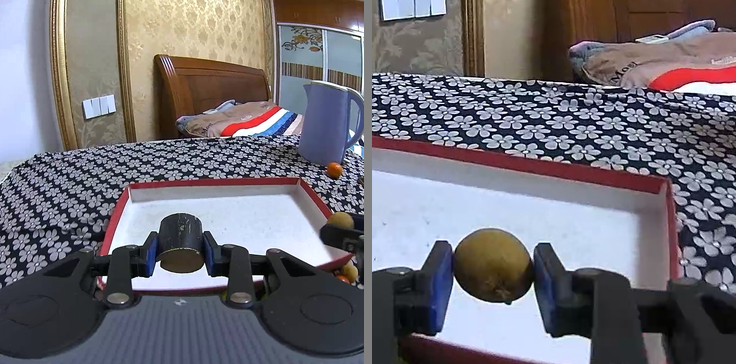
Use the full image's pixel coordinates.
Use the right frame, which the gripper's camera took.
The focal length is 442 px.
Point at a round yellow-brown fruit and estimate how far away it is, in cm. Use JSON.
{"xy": [493, 265], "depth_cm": 13.1}
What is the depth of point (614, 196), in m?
0.35
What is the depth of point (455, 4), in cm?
115.7
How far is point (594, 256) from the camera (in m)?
0.31
